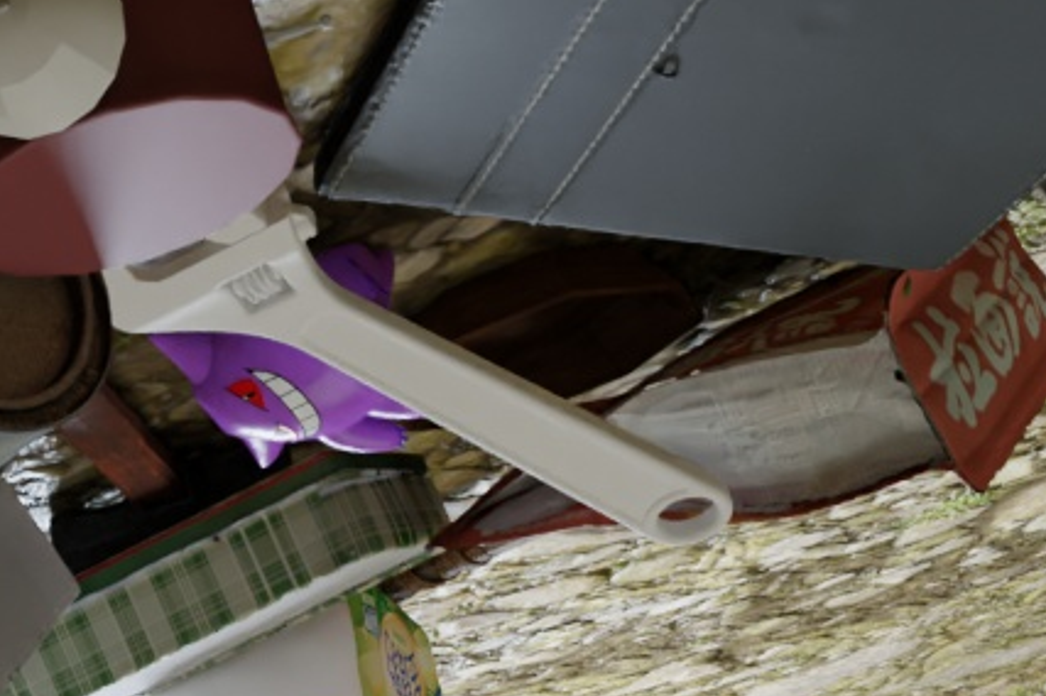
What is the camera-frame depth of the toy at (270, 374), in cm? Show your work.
Edges: (150, 338), (390, 300)
Real size across the line of sight ≈ 8.3 cm
Apparent size = √((390 - 150)² + (338 - 300)²) = 243 px
Focal length ≈ 2250 px
Depth = focal length × real size / apparent size = 2250 × 8.3 / 243 = 76.9 cm
